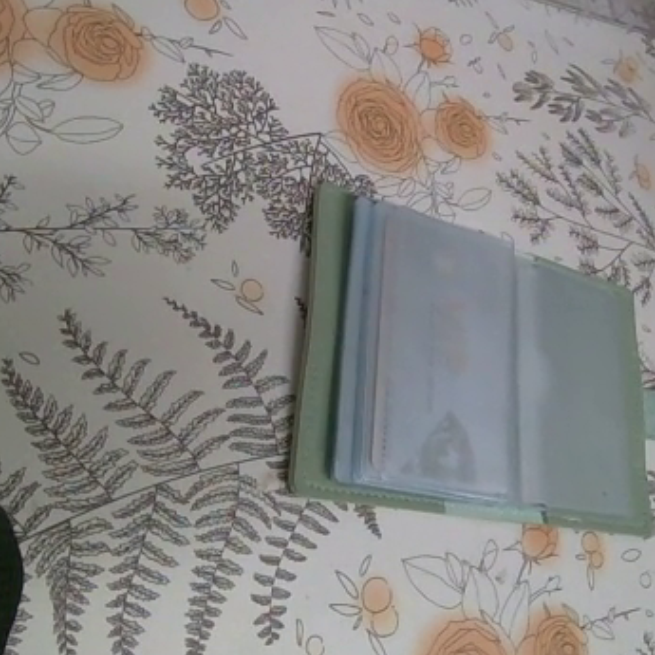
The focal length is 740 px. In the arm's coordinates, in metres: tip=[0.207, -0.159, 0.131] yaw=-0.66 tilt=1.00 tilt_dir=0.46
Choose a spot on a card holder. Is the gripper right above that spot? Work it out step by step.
Card holder: at (479, 382)
Going straight down, the gripper lands at: (110, 561)
Gap right in the image ≈ 0.116 m
Gap up in the image ≈ 0.059 m
Image right, in the arm's axes = (cos(yaw), sin(yaw)) = (cos(-0.66), sin(-0.66)) = (0.790, -0.613)
Image up, in the arm's axes = (-sin(yaw), cos(yaw)) = (0.613, 0.790)
Move = gap right · image right + gap up · image up = 0.116 · (0.790, -0.613) + 0.059 · (0.613, 0.790) = (0.128, -0.024) m
New position = tip + move = (0.207, -0.159) + (0.128, -0.024) = (0.335, -0.183) m
Length of the move = √(0.128² + (-0.024)²) = 0.130 m
Lined up (within 0.02 m)? 0.130 ≥ 0.02, so no
